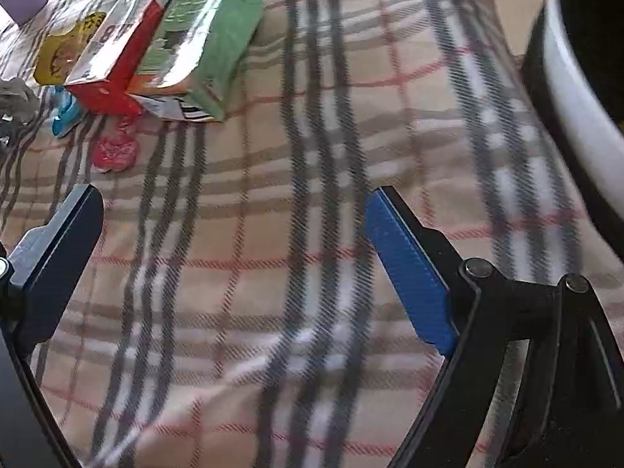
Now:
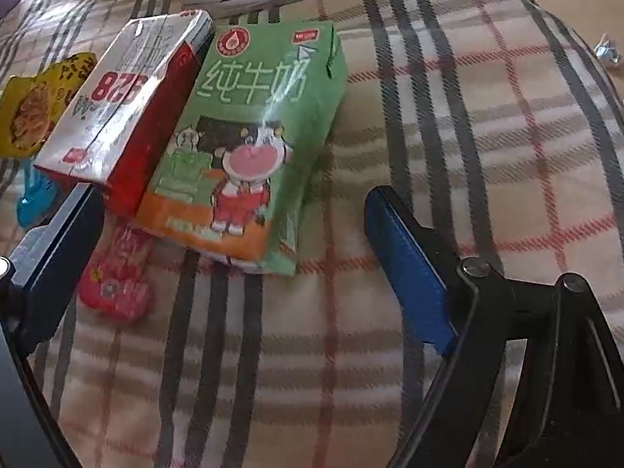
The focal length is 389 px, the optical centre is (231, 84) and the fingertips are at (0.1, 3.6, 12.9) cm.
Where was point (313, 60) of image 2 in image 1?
out of view
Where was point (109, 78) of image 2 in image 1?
[110, 29]
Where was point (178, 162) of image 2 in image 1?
[151, 56]
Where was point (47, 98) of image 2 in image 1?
[75, 43]
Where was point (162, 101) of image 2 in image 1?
[142, 30]
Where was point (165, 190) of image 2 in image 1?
[144, 70]
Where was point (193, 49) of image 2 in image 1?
[160, 2]
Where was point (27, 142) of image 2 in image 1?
[61, 73]
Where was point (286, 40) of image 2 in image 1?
out of view
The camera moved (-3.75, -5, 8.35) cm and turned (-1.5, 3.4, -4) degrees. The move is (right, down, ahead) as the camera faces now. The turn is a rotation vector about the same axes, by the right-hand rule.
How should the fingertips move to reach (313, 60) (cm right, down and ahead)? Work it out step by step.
Match in image 1: out of view, so can't triangulate
Estimated depth ≈ 12.8 cm
Right of the camera = (x − centre x) × depth / focal length = (313 − 231) × 12.8 / 389 = 2.7 cm
Down from the camera = (y − centre y) × depth / focal length = (60 − 84) × 12.8 / 389 = -0.8 cm
Offset = (right, down, depth) − fingertips = (2.7, -0.8, 12.8) − (0.1, 3.6, 12.9) = (2.6, -4.4, -0.1) cm
Between the fingers? no
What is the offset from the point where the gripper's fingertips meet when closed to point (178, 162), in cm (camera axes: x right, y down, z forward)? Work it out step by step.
Match in image 1: (151, 56)
Lens distortion: small
With the camera's turn undone = (151, 56) rotated by (1.5, -3.4, 4) degrees = (129, 39)
Shift in y = 39 − 162 = -123 px
Pixels from centre = 39 − 84 = -45 px
Depth = (focal length × move down − pixels from centre × move ahead) / shift = (389 × (-5) − (-45) × 8.35) / (-123) = (-1945 − (-375.75)) / (-123) = -1569.25 / (-123) = 12.8 cm
Right of the camera = (x − centre x) × depth / focal length = (178 − 231) × 12.8 / 389 = -1.7 cm
Down from the camera = (y − centre y) × depth / focal length = (162 − 84) × 12.8 / 389 = 2.6 cm
Offset = (right, down, depth) − fingertips = (-1.7, 2.6, 12.8) − (0.1, 3.6, 12.9) = (-1.8, -1.0, -0.1) cm
Between the fingers? maybe
